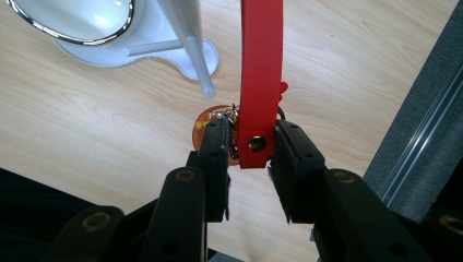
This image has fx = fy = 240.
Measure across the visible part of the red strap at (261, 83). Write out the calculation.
Actual size: about 1.5 cm
Opposite edges: (242, 83), (281, 84)
Size in pixels = sqrt((281 - 242)^2 + (84 - 83)^2) = 39 px
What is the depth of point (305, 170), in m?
0.076
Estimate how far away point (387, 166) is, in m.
1.163
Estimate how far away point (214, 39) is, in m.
0.344
